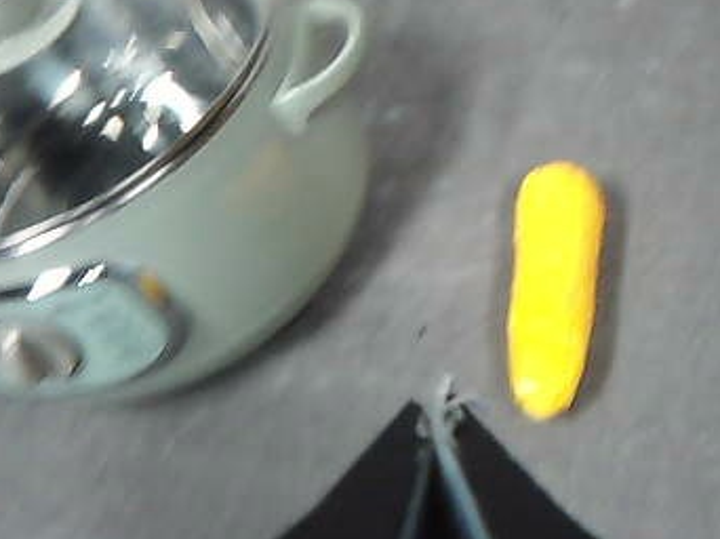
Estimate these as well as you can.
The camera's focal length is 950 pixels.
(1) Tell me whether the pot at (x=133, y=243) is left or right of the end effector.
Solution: left
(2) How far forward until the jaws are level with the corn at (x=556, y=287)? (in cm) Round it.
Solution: 28 centimeters
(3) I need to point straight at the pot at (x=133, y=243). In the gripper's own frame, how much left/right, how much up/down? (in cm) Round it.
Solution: left by 13 centimeters and down by 7 centimeters
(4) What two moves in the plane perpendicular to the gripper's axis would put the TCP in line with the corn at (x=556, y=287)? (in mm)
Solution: right by 50 millimeters and down by 100 millimeters
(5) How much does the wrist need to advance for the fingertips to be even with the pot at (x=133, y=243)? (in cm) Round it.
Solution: 26 centimeters
